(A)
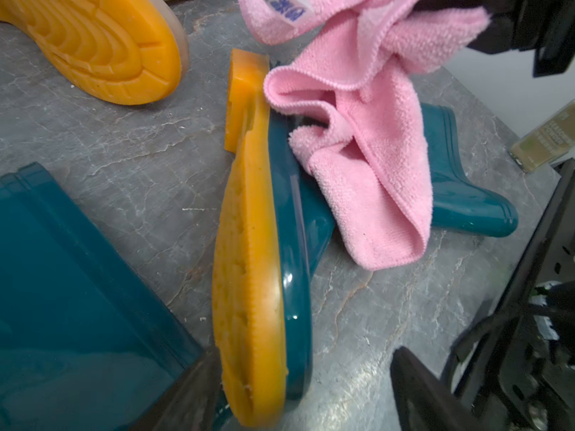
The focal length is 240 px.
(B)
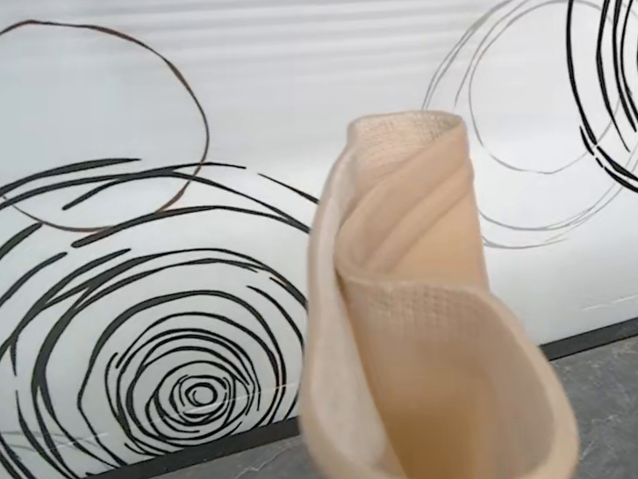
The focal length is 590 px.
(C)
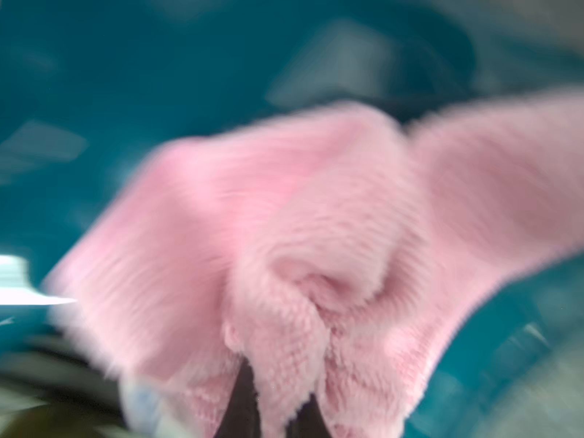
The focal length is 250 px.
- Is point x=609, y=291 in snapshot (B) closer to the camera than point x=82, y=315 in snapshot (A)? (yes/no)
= No
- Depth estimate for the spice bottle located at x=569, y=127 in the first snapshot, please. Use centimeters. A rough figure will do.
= 26
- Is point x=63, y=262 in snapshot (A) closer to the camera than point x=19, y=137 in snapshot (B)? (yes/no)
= Yes
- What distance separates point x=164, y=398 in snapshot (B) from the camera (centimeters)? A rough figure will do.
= 46
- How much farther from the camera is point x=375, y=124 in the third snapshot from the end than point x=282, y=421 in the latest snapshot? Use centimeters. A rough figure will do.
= 8
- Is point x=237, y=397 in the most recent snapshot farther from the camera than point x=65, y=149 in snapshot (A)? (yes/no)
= No
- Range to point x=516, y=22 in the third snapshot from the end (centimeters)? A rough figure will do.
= 10
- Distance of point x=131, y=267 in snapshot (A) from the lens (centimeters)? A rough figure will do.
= 16
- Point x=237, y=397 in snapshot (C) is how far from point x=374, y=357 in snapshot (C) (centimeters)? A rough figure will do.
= 5
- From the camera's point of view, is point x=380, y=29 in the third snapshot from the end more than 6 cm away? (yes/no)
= Yes
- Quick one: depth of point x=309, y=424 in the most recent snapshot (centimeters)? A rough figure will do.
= 6
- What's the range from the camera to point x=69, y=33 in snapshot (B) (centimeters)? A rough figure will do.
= 35
